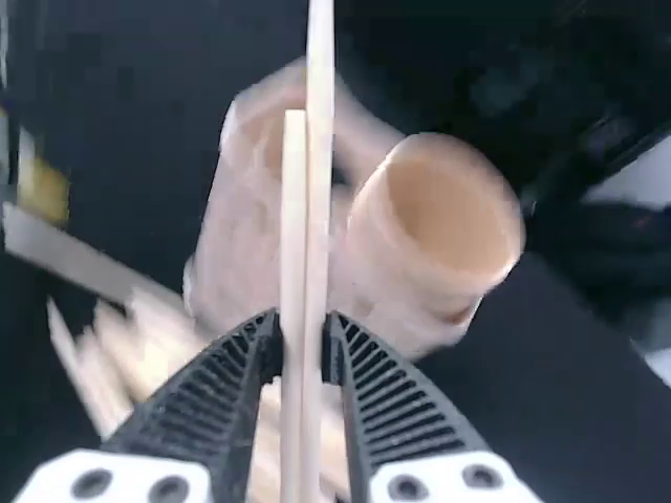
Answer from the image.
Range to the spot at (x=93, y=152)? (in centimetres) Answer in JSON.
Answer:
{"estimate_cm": 35.1}
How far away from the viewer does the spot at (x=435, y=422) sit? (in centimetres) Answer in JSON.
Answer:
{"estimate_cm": 8.8}
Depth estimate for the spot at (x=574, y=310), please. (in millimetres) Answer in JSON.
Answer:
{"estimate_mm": 454}
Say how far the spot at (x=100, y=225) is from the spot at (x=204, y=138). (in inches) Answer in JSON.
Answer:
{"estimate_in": 4.4}
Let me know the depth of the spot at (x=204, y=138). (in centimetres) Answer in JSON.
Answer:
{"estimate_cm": 39.2}
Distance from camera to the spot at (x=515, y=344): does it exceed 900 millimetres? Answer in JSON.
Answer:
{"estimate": false}
